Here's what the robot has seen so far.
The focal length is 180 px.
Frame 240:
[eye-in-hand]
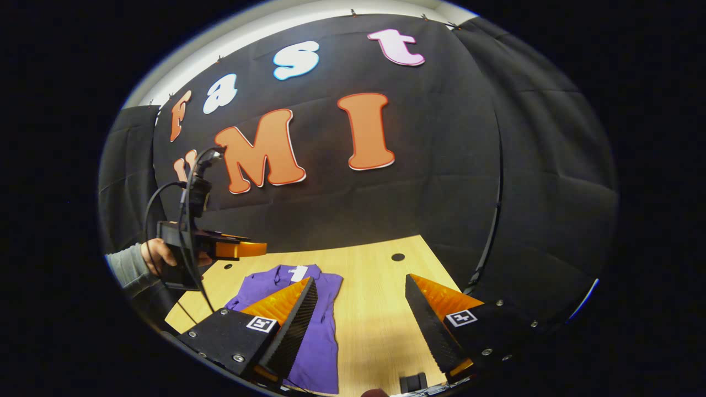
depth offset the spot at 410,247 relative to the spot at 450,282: 26.5 centimeters.
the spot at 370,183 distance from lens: 65.1 centimeters.
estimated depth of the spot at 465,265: 80.9 centimeters.
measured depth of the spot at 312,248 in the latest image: 81.2 centimeters.
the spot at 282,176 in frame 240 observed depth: 61.2 centimeters.
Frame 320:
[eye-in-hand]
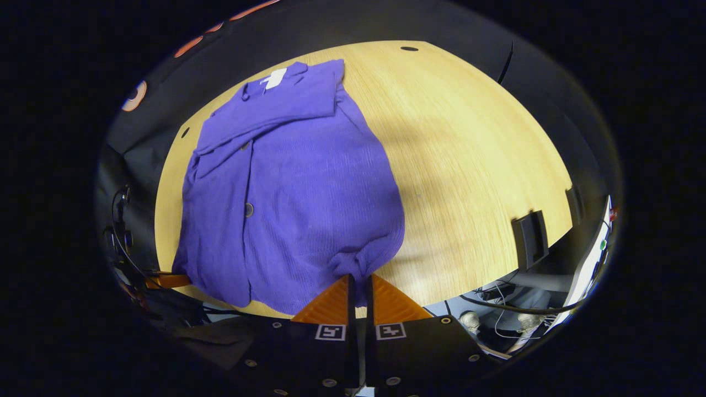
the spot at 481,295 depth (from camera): 80.4 centimeters.
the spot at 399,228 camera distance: 18.8 centimeters.
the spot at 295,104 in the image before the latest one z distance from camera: 49.4 centimeters.
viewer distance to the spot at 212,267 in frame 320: 19.5 centimeters.
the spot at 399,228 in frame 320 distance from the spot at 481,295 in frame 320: 122.8 centimeters.
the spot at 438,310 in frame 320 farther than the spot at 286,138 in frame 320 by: 63.4 centimeters.
